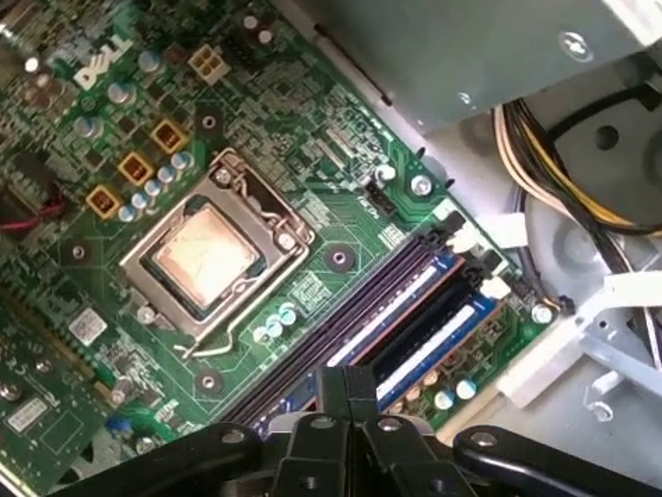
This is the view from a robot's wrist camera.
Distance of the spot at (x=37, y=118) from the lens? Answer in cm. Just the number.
21
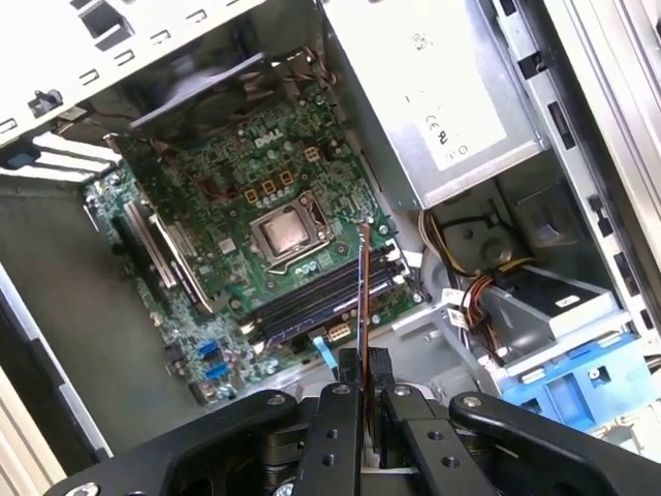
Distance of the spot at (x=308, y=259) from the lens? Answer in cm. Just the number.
39
